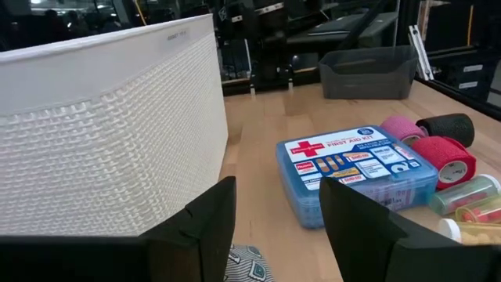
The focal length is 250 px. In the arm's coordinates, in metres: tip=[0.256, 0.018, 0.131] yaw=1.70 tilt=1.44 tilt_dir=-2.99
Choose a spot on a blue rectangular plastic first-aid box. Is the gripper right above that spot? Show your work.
Blue rectangular plastic first-aid box: at (356, 174)
Where the gripper would land: below the image
Error right in the image ~ 0.090 m
Error up in the image ~ 0.151 m
Image right, in the arm's axes = (cos(yaw), sin(yaw)) = (cos(1.70), sin(1.70)) = (-0.129, 0.992)
Image up, in the arm's axes = (-sin(yaw), cos(yaw)) = (-0.992, -0.129)
Move = error right * image right + error up * image up = 0.090 * (-0.129, 0.992) + 0.151 * (-0.992, -0.129) = (-0.161, 0.070) m
Goal = tip + move = (0.256, 0.018) + (-0.161, 0.070) = (0.095, 0.088) m
Length of the move = sqrt((-0.161)**2 + 0.070**2) = 0.176 m
Lined up (within 0.02 m)? 0.176 >= 0.02, so no
